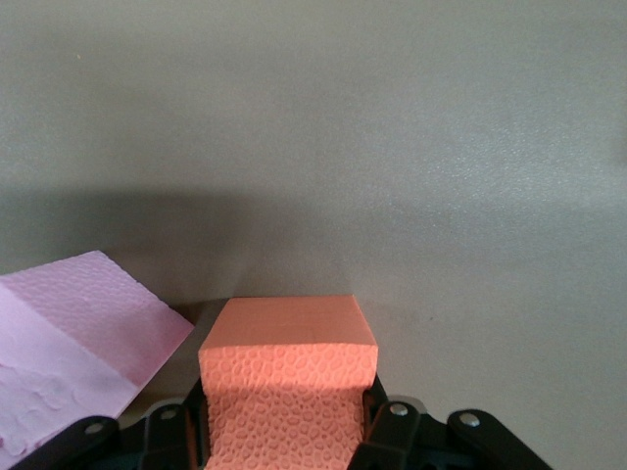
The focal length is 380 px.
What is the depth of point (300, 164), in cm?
17.7
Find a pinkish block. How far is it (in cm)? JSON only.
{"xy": [85, 335], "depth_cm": 13.0}
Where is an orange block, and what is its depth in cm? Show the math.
Location: (288, 362)
Opposite edges: (203, 382), (371, 382)
Apparent size = 371 − 203 = 168 px
Physical size ≈ 5.6 cm
Depth = focal length × physical size / apparent size = 380 × 5.6 / 168 = 12.7 cm
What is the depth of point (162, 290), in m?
0.18
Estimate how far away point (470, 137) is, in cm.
17.6
